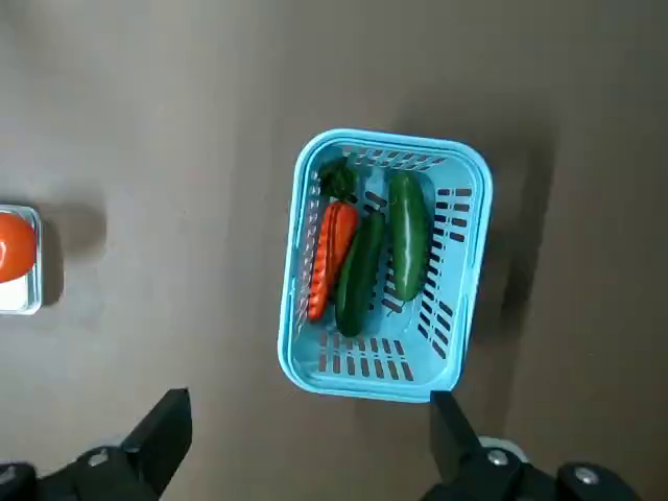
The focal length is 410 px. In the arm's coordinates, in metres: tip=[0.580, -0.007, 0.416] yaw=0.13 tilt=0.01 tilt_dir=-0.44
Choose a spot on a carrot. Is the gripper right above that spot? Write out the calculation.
Carrot: at (331, 258)
Where the gripper would land: (327, 259)
Offset right in the image ~ 0.005 m
Offset up in the image ~ 0.002 m
Image right, in the arm's axes = (cos(yaw), sin(yaw)) = (cos(0.13), sin(0.13)) = (0.992, 0.130)
Image up, in the arm's axes = (-sin(yaw), cos(yaw)) = (-0.130, 0.992)
Move = offset right * image right + offset up * image up = 0.005 * (0.992, 0.130) + 0.002 * (-0.130, 0.992) = (0.005, 0.003) m
Goal = tip + move = (0.580, -0.007) + (0.005, 0.003) = (0.585, -0.004) m
Length of the move = sqrt(0.005**2 + 0.003**2) = 0.006 m
Lined up (within 0.02 m)? 0.006 < 0.02, so yes
